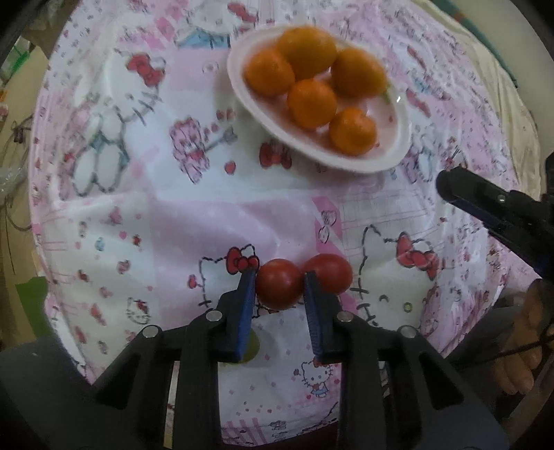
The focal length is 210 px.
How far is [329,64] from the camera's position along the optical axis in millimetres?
157

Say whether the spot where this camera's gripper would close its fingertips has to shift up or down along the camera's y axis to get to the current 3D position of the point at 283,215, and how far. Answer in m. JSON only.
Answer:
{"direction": "up", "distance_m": 0.040}

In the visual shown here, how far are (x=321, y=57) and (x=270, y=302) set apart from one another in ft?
0.670

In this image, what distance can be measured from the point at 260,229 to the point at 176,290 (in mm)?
71

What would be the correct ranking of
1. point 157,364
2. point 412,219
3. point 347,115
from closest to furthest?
point 157,364 → point 347,115 → point 412,219

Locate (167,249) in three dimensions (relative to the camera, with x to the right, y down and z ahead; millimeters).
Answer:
(-70, 17, 122)

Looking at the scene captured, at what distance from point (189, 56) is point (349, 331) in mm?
231

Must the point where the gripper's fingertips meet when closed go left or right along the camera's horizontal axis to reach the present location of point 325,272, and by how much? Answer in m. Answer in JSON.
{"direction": "right", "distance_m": 0.032}

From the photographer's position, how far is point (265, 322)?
13.8 centimetres

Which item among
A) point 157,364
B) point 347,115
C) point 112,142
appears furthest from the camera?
point 347,115

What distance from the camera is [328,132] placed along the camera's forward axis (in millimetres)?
170

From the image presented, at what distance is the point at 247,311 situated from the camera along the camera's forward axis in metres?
0.088

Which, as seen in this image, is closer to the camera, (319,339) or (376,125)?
(319,339)

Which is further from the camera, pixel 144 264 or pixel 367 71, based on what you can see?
pixel 367 71

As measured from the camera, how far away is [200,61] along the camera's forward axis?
142mm

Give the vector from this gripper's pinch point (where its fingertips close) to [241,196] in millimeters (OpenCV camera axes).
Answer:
(-26, -53, 18)

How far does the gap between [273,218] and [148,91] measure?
0.472 ft

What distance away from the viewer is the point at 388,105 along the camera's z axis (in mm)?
197

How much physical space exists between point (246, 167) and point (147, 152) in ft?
0.240

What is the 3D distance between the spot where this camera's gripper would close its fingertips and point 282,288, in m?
0.015

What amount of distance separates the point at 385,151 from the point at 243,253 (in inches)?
6.16

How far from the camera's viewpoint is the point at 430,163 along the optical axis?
0.676ft

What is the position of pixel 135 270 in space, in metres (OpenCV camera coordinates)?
(-0.090, 0.030, 0.110)

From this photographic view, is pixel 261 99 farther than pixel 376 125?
No

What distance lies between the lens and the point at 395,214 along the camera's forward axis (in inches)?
7.26

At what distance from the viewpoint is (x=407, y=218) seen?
0.614ft

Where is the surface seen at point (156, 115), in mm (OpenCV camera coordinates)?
(-89, -79, 124)
